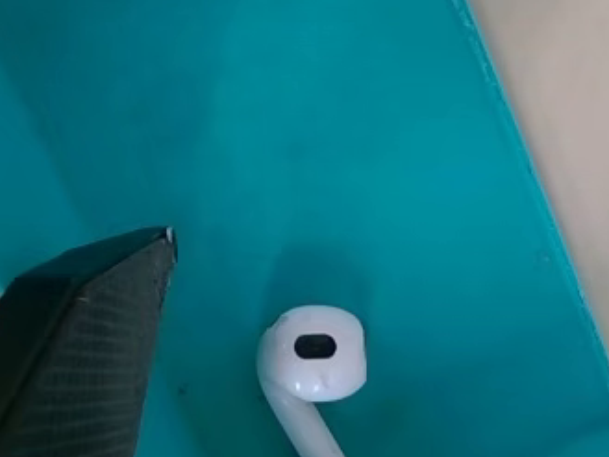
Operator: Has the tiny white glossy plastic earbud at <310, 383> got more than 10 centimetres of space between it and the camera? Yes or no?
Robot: Yes
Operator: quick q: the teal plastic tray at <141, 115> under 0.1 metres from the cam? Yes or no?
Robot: No
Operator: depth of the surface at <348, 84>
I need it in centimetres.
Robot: About 18.4 centimetres
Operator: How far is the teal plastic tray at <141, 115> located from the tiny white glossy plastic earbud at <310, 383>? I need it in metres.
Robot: About 0.083 metres
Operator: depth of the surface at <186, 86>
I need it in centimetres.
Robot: About 18.1 centimetres
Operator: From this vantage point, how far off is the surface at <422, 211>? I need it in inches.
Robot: About 7.6 inches
